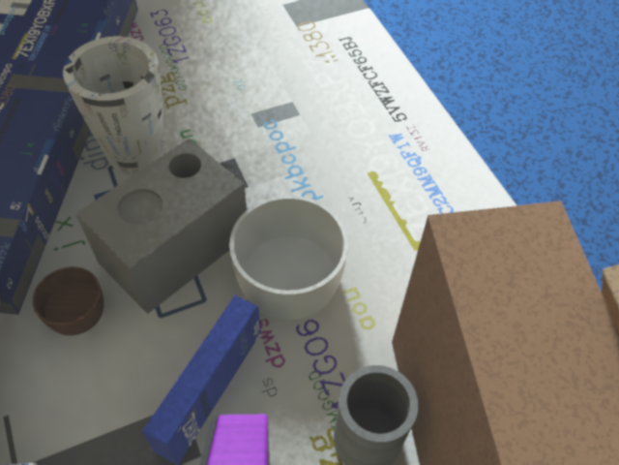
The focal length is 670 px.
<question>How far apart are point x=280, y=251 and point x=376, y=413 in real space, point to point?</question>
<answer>About 10.5 centimeters.</answer>
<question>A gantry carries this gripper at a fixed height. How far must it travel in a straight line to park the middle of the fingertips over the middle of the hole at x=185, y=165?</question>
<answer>About 19.3 centimeters.</answer>
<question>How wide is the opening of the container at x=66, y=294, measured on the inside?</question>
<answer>About 3.1 centimeters.</answer>
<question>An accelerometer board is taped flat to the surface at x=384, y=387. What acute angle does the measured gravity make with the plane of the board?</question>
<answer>About 0 degrees.</answer>
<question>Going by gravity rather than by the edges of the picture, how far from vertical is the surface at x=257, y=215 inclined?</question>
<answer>About 1 degree.</answer>
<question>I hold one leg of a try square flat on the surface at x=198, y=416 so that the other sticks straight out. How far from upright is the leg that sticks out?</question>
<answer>About 90 degrees.</answer>
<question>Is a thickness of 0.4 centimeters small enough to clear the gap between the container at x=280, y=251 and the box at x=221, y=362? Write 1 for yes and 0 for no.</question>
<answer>1</answer>
